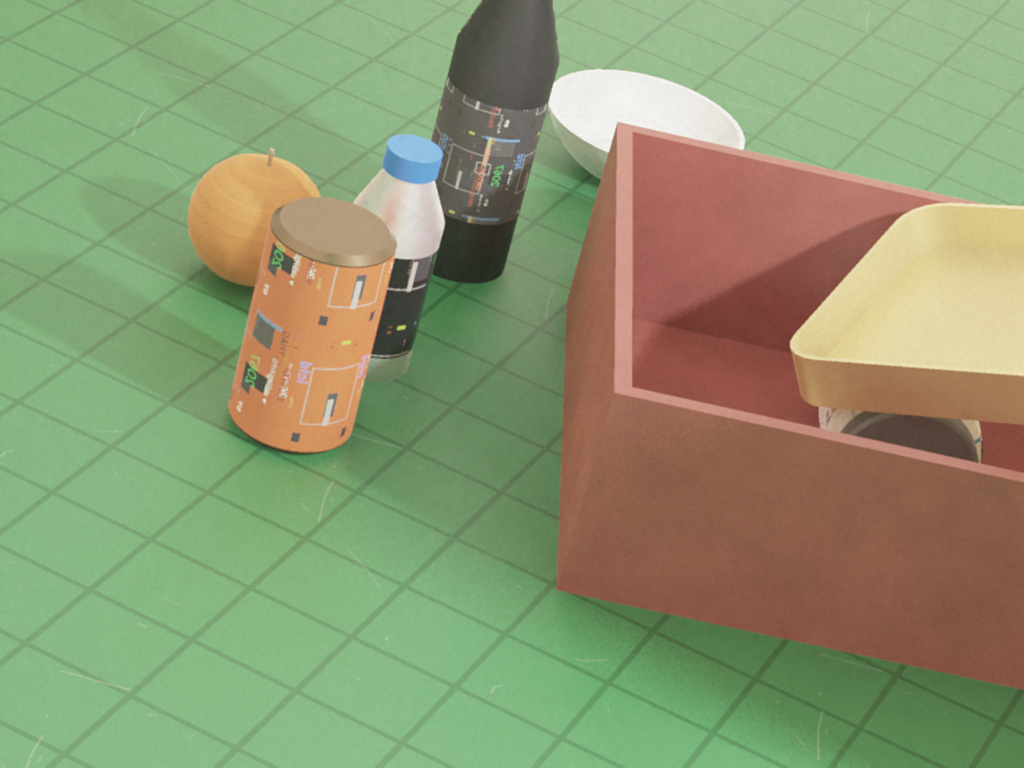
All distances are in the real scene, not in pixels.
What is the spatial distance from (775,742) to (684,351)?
35.9 centimetres

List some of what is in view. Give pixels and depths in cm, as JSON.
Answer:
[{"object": "can", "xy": [311, 325], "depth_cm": 169.2}]

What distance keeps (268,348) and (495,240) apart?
10.06 inches

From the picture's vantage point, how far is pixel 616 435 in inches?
64.54

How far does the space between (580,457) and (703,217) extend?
0.813 feet

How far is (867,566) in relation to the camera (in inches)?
65.91

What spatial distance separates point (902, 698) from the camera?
1.677m

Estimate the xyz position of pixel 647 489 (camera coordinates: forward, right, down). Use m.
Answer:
(1.655, 0.067, 0.052)

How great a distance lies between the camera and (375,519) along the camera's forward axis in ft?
5.589

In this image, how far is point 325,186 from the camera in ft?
6.547

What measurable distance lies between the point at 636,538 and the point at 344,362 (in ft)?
0.581

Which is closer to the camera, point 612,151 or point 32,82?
point 612,151

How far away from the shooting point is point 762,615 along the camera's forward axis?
1691 mm

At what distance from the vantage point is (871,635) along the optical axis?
1695 millimetres

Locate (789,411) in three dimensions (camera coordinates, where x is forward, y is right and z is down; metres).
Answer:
(1.890, 0.157, 0.016)

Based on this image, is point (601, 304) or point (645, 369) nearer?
point (601, 304)

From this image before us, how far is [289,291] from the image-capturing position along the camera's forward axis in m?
1.687

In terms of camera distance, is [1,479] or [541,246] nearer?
[1,479]
